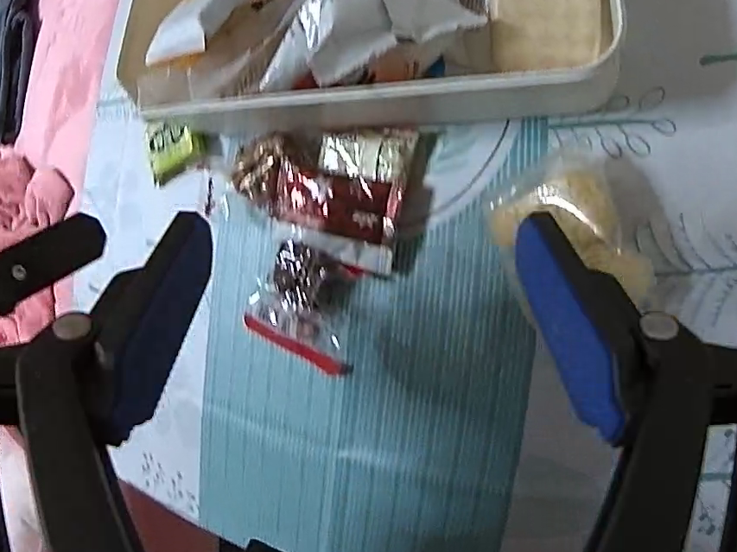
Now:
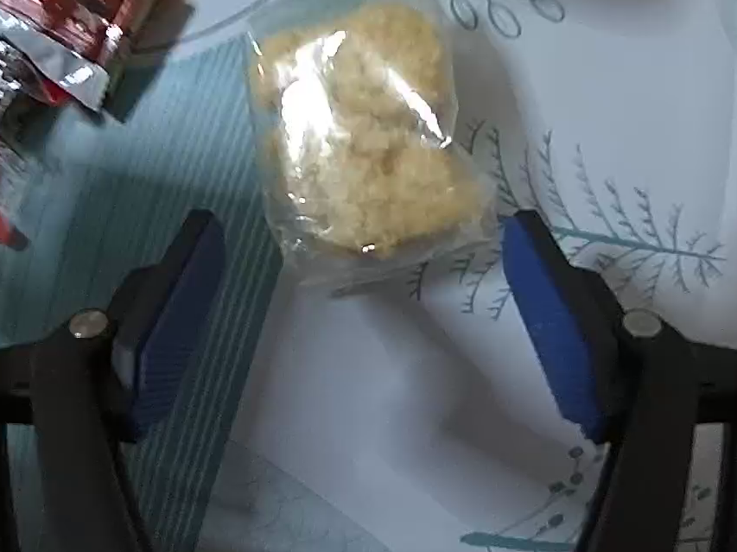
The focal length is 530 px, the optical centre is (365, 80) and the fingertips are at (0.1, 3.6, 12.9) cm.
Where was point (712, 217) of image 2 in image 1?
out of view
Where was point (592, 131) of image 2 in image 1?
[709, 203]
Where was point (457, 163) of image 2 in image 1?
[627, 260]
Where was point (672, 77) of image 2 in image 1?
out of view
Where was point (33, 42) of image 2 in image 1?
[326, 242]
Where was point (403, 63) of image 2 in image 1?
[584, 210]
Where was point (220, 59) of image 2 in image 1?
[464, 220]
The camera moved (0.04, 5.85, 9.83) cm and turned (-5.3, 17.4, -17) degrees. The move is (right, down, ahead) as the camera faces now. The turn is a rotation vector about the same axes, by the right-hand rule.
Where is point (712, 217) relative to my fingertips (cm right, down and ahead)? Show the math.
In image 1: out of view, so can't triangulate
Depth by eye: about 15.0 cm
Right of the camera: about 12.0 cm
Down from the camera: about 4.7 cm
Offset = (right, down, depth) - fingertips = (12.0, 4.7, 15.0) - (0.1, 3.6, 12.9) = (11.9, 1.1, 2.1) cm
Would the fingertips close on that exact spot? no
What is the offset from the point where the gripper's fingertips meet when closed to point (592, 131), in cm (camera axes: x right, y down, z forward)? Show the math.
In image 1: (709, 203)
Lens distortion: too large to triangulate
Depth by eye: about 16.6 cm
Right of the camera: about 7.6 cm
Down from the camera: about 1.7 cm
Offset = (right, down, depth) - fingertips = (7.6, 1.7, 16.6) - (0.1, 3.6, 12.9) = (7.5, -1.9, 3.7) cm
Would the fingertips close on that exact spot? no
